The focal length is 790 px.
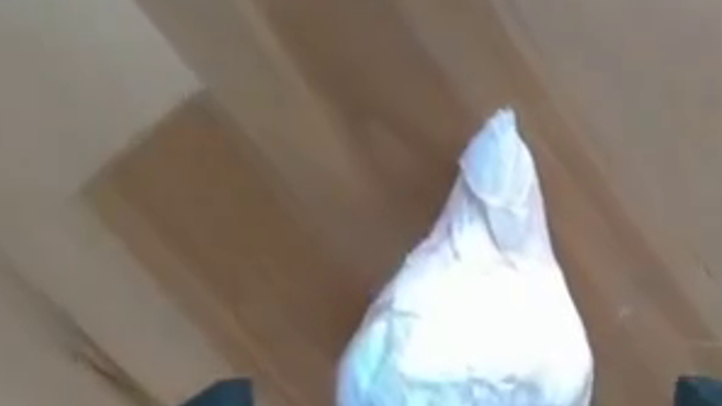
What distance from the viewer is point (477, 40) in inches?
5.86

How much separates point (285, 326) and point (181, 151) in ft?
0.13

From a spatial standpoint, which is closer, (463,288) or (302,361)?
(463,288)

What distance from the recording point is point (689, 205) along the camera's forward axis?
0.15 meters

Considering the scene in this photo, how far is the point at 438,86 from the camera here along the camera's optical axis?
0.15 metres

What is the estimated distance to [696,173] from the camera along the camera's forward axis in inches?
6.05

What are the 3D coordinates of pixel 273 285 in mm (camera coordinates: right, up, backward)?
(-17, -17, -158)

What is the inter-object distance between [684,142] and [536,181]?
33mm

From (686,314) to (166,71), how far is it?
11.4 centimetres

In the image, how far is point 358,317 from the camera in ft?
0.52

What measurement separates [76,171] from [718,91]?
0.406ft

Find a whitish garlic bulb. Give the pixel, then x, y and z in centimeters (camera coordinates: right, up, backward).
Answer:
(467, 363), at (1.7, -2.5, -12.1)

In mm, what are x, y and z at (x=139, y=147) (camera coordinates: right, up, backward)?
(-41, 10, -152)

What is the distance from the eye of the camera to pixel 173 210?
15.5cm

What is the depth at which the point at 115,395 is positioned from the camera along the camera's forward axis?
0.531 feet

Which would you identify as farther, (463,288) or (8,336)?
(8,336)

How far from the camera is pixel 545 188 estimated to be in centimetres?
15.4
